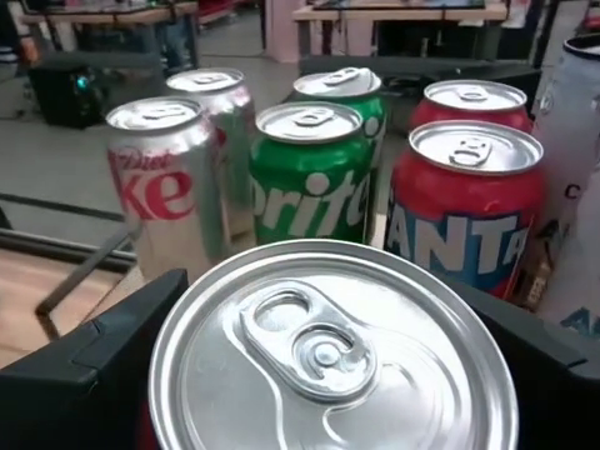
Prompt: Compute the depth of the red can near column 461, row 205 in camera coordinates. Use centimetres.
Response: 16.7 cm or so.

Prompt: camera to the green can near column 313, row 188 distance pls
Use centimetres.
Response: Roughly 19.5 cm from the viewpoint.

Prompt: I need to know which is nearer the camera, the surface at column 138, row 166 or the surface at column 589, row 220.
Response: Pretty sure it's the surface at column 589, row 220.

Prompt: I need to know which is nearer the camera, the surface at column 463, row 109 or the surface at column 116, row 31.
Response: The surface at column 463, row 109 is nearer the lens.

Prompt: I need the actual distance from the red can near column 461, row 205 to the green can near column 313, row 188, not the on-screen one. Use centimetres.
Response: roughly 6.6 cm

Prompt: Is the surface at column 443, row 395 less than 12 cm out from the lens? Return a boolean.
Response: True

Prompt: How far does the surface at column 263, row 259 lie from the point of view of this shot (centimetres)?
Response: That's 7.8 cm.

